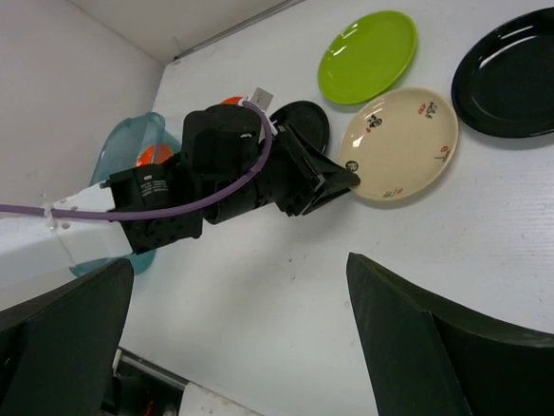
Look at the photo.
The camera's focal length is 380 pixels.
Sweeping sideways from the photo's centre, which direction gets you to the edge without ever passing the black plate near [502, 91], right or left? left
One statement says the cream plate near [398, 143] is right of the image centre; another says it is left. Which should be accepted, the second or the first? the first
After mirroring the image top-to-bottom, is the cream plate near [398, 143] on the right or left side? right
